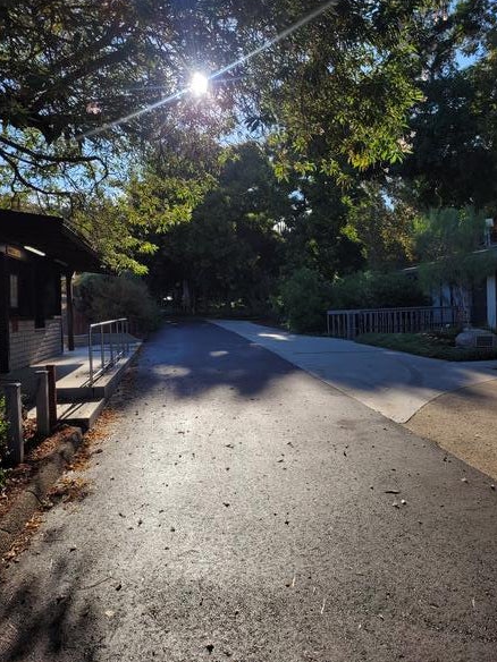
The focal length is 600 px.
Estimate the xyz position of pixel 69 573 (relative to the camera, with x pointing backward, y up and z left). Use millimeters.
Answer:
(-3785, -1519, 1121)

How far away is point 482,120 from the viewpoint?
14.9 m

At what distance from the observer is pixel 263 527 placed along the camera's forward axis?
4463 mm

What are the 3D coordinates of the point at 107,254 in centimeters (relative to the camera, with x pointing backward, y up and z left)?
(-1392, 177, 326)

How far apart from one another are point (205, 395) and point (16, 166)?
194 inches

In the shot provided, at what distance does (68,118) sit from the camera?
635 centimetres

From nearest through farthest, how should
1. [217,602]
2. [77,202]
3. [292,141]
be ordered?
[217,602] → [292,141] → [77,202]

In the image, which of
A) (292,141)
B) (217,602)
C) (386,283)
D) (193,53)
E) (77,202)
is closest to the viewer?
(217,602)

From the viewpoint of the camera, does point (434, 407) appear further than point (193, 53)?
Yes

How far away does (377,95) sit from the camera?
6151 millimetres

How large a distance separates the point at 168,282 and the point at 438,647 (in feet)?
172

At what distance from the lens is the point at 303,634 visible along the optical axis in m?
3.04

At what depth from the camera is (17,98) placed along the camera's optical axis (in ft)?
19.6

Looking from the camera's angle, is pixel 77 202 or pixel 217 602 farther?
pixel 77 202

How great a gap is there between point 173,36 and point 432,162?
12.7 m

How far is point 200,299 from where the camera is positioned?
188ft

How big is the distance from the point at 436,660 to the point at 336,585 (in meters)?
0.81

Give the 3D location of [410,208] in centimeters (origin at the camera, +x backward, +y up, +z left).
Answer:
(-3354, 686, -900)

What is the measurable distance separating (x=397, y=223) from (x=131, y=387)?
2974cm

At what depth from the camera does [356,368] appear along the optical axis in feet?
43.5

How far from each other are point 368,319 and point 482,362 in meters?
9.37

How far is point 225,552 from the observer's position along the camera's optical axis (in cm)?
403

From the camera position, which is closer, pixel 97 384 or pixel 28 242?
pixel 97 384
